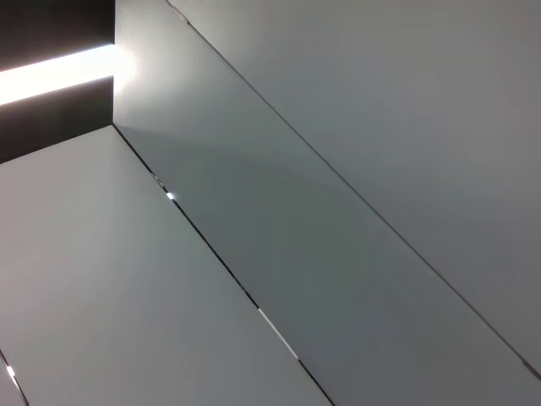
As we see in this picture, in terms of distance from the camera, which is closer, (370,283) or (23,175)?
(370,283)

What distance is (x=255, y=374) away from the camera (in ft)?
3.049

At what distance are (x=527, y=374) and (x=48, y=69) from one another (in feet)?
6.814

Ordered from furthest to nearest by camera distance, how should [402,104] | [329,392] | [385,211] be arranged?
[329,392] → [385,211] → [402,104]

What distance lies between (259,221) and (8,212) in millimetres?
521

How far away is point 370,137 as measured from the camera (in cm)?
61.9

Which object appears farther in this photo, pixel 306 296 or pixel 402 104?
pixel 306 296

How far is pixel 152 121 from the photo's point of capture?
106.3 centimetres

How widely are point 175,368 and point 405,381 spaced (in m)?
0.395

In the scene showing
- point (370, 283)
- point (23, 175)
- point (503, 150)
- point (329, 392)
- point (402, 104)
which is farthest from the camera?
point (23, 175)

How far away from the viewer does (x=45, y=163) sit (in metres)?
1.121

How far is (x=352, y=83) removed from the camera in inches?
23.81

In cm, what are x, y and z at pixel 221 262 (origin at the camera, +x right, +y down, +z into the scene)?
(-11.4, 12.1, 106.3)

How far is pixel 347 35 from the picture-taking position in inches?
22.89

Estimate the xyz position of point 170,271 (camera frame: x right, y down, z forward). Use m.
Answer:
(-0.211, 0.133, 1.023)

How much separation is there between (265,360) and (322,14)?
0.624 m

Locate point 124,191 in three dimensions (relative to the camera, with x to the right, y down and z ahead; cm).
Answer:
(-33.1, -2.8, 112.3)

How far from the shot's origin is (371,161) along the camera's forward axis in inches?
24.94

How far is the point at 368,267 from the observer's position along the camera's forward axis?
0.720 meters

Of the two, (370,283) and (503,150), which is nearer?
(503,150)

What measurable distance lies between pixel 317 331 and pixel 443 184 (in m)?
0.418

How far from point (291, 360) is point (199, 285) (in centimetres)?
23.1

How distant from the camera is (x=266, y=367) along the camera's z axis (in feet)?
3.091
